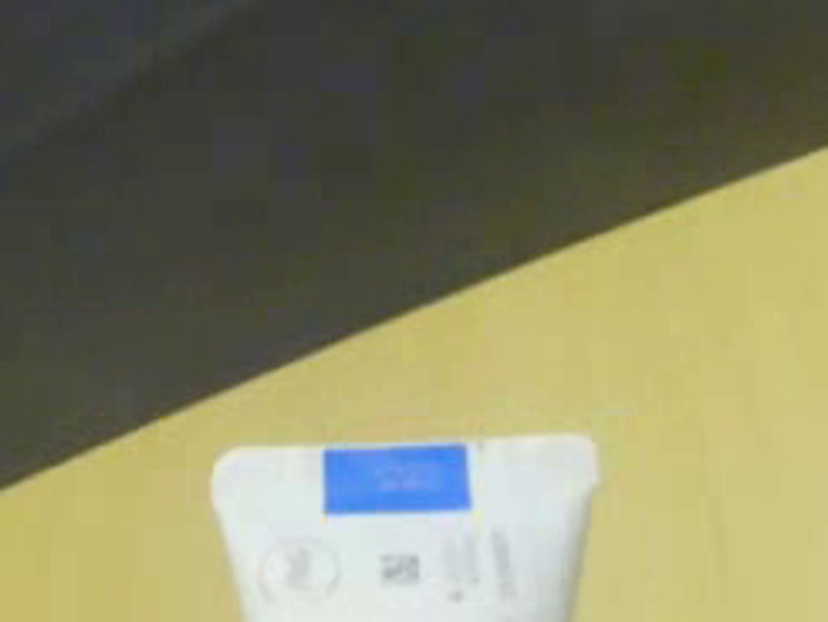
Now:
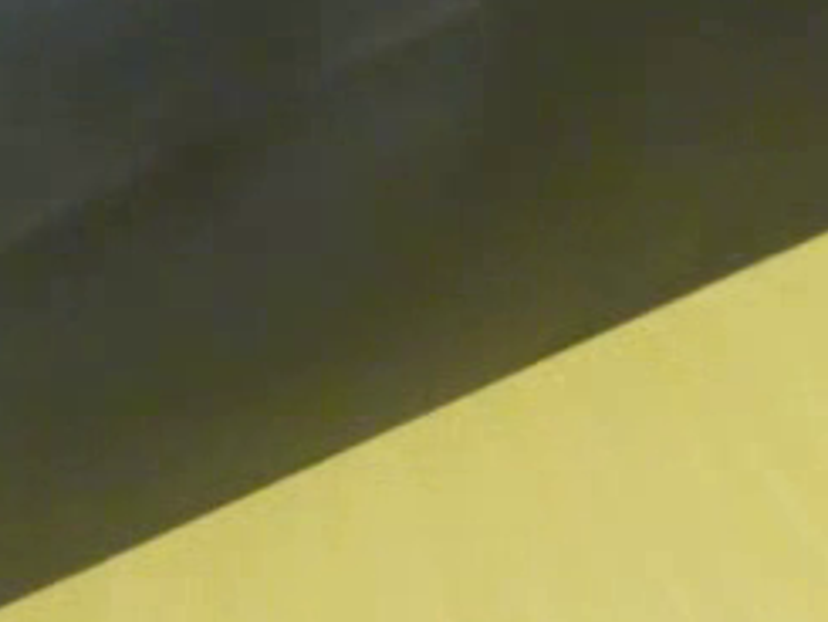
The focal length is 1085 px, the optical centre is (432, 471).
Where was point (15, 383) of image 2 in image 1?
[378, 101]
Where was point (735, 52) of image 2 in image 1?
out of view
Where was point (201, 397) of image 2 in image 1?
[601, 120]
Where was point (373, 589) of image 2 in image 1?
out of view
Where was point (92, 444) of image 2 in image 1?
[466, 170]
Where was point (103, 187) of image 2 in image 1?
out of view
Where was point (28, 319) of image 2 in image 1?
[402, 29]
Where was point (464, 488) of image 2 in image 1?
out of view
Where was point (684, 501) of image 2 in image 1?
out of view
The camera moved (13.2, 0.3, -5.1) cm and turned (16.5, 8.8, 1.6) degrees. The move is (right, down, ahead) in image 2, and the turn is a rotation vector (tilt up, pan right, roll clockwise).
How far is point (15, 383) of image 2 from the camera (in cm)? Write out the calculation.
In image 1: (378, 101)
Lens distortion: too large to triangulate
Depth ≈ 61.1 cm
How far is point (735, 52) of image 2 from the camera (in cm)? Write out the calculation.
In image 1: out of view, so can't triangulate
Depth ≈ 51.7 cm
